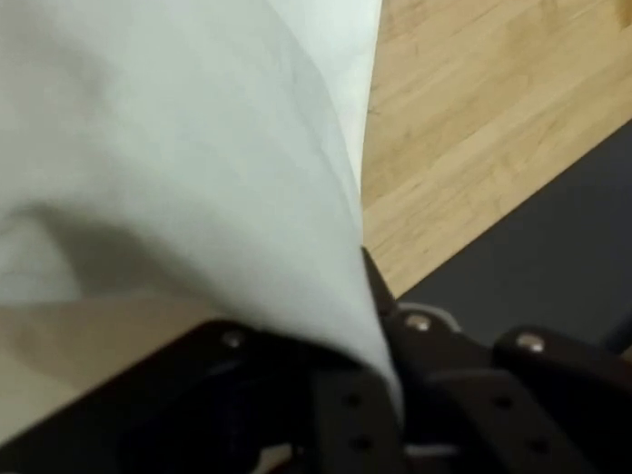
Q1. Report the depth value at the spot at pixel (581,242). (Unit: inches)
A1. 88 inches

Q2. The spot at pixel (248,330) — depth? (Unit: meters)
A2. 0.12 meters

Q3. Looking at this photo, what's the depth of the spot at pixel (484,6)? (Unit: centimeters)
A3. 36 centimeters

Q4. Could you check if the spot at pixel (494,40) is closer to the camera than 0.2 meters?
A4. No

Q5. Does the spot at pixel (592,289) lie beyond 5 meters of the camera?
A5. No

